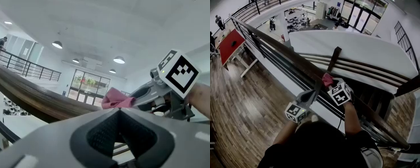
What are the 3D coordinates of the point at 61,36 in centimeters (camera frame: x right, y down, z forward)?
(-256.7, -259.6, 420.8)

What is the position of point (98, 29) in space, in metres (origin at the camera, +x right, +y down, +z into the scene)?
(-0.353, -2.359, 3.258)

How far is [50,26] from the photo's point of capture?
3.452 meters

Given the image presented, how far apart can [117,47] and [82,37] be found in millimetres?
1986

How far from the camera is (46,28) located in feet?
11.135

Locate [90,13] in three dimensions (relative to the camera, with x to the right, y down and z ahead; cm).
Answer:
(-63.9, -257.6, 252.8)

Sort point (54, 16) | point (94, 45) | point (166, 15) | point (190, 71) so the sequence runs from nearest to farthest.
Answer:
1. point (190, 71)
2. point (166, 15)
3. point (54, 16)
4. point (94, 45)

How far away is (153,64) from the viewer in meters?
2.570

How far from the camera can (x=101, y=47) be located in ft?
15.326

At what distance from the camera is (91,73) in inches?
253.47

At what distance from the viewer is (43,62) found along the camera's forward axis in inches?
189.95

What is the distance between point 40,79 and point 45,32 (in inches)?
112.54

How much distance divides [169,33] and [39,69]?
6.558 metres

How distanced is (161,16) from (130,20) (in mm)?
1067

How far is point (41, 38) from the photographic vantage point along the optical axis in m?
3.885

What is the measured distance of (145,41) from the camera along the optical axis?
3148 mm

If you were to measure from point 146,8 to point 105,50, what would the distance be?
3.309 metres

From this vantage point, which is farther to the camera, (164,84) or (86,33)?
(86,33)

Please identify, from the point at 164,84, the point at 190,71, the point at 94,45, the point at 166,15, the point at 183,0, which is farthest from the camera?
the point at 94,45

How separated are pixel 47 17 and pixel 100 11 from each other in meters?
2.717

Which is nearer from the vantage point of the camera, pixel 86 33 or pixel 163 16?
pixel 163 16

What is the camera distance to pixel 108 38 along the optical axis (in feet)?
12.045

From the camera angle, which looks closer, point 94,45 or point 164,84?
point 164,84
